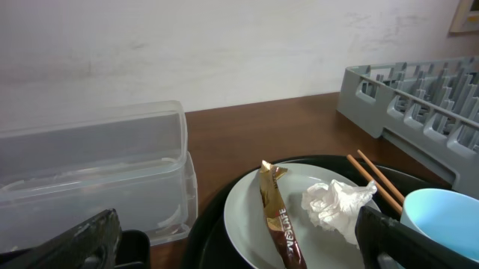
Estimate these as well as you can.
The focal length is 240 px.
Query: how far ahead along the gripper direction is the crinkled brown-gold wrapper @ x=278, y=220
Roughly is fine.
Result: 131mm
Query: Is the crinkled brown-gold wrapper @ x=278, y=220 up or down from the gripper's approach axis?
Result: Down
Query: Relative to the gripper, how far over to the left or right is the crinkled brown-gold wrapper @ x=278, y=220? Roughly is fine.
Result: Right: 44mm
